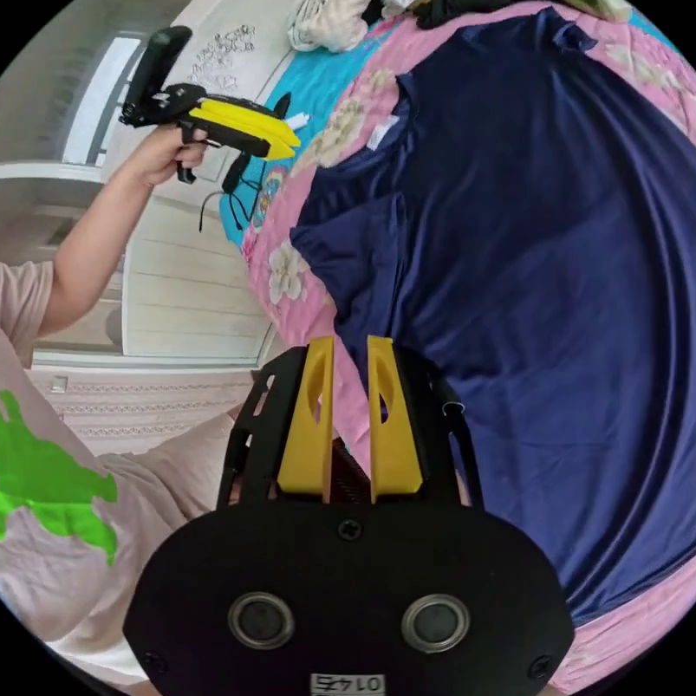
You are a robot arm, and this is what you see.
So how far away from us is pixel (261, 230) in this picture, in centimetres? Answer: 48.5 cm
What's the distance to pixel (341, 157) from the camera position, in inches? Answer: 12.1 in
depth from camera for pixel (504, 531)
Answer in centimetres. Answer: 4.1 cm
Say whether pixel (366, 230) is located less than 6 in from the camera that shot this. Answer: no
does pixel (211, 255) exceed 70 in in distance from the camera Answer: no
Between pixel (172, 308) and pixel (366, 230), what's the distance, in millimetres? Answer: 1310 mm
